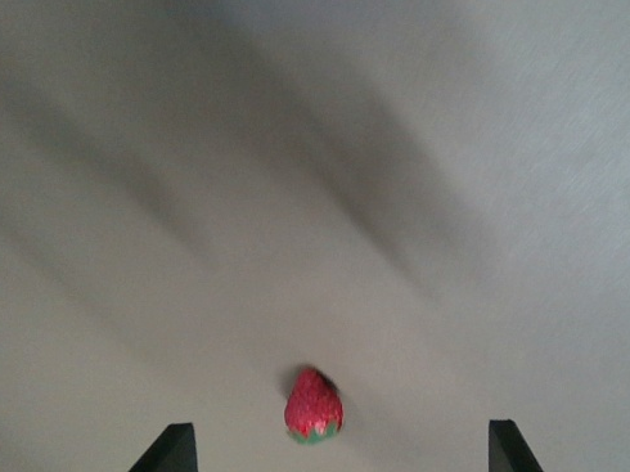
How far must the fingertips go to be at the small red strawberry at (314, 413)?
(1) 11.9 inches (2) 6.5 inches (3) 21.9 inches (4) 3.6 inches

(4)

